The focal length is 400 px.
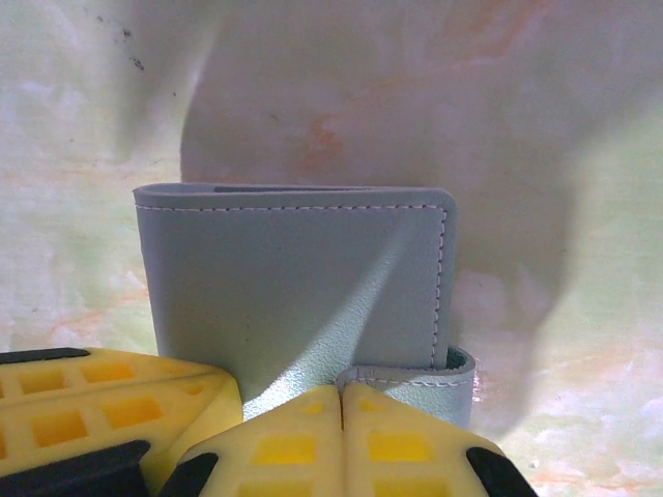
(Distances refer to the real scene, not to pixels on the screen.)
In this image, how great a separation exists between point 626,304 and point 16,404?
0.136 meters

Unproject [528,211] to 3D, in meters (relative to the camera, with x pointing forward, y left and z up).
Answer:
(0.098, -0.047, 0.009)

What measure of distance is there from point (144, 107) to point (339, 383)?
8.5 cm

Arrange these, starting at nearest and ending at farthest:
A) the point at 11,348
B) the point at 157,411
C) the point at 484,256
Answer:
the point at 157,411 → the point at 484,256 → the point at 11,348

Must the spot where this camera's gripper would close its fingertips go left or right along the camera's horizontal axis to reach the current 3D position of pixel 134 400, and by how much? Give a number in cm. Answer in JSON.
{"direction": "left", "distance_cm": 4.2}

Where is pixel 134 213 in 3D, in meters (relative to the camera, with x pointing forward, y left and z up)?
(0.112, 0.056, 0.010)

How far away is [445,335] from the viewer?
0.094 metres

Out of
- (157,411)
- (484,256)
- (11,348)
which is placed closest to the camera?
(157,411)

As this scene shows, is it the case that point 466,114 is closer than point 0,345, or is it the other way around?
point 466,114

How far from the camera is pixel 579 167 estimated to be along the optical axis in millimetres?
94

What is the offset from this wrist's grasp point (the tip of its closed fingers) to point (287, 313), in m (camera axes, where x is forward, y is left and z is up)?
(0.001, 0.013, 0.022)

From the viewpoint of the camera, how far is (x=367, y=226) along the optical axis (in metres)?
0.086

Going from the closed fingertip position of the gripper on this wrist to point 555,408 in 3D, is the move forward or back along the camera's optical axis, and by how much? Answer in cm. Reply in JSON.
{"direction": "forward", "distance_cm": 1.9}

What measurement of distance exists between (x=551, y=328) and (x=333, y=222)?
0.066 m

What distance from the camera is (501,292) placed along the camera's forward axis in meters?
0.104

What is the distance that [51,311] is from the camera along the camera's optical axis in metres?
0.125

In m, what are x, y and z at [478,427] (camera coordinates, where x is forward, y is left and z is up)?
(0.116, -0.042, -0.052)

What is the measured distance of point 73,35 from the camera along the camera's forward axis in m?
0.100

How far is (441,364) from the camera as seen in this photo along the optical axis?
0.096m

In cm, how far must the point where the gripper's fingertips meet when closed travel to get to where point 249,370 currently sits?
2.4

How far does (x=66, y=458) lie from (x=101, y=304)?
0.222 ft

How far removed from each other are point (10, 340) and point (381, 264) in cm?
12.6

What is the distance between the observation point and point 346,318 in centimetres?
9.3

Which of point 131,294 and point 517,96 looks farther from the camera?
point 131,294

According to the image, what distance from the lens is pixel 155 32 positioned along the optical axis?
0.320ft

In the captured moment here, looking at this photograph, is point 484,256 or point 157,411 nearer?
point 157,411

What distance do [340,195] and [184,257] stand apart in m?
0.039
